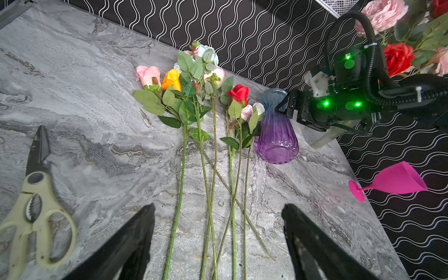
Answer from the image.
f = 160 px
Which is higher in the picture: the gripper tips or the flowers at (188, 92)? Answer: The flowers at (188, 92).
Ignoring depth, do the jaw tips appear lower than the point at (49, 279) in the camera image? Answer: No.
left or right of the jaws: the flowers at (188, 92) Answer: Left.
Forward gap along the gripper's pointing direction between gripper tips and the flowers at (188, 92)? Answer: About 34.1 cm.
